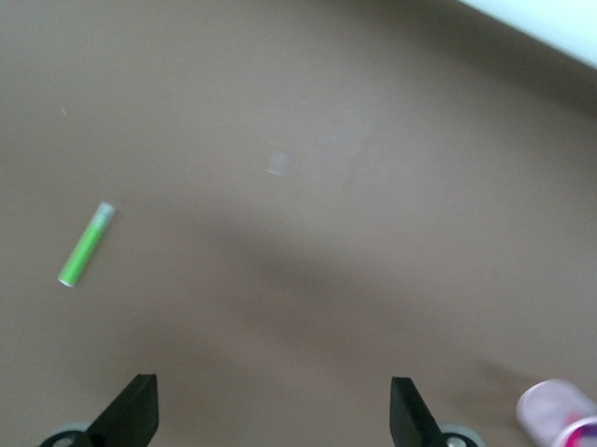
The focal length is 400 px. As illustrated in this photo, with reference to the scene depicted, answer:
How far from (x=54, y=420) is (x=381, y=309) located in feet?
1.70

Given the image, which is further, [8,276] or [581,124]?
[8,276]

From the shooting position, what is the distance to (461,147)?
51.3 cm

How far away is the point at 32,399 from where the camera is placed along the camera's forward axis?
22.99 inches

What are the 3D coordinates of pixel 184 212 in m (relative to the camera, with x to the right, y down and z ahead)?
(-0.157, -0.014, 0.545)

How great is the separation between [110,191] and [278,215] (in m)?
0.24

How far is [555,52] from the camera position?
496 millimetres

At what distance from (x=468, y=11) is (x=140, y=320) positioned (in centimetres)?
60.2

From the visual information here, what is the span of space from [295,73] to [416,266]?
30.2cm

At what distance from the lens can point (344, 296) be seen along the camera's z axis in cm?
54.0

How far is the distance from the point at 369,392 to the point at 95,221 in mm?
457

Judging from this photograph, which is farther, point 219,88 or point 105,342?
point 105,342

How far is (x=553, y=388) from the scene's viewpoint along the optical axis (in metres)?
0.51

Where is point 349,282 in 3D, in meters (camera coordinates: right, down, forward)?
(0.070, 0.082, 0.538)

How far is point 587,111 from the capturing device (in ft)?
1.64

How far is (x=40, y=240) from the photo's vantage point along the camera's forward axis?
56.2cm

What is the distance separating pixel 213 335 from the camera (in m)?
0.56

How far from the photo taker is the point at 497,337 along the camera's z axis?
53.0 cm

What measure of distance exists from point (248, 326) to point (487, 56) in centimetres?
47.6

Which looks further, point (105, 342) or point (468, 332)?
point (105, 342)

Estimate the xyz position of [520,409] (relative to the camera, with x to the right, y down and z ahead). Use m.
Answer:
(0.307, 0.258, 0.531)
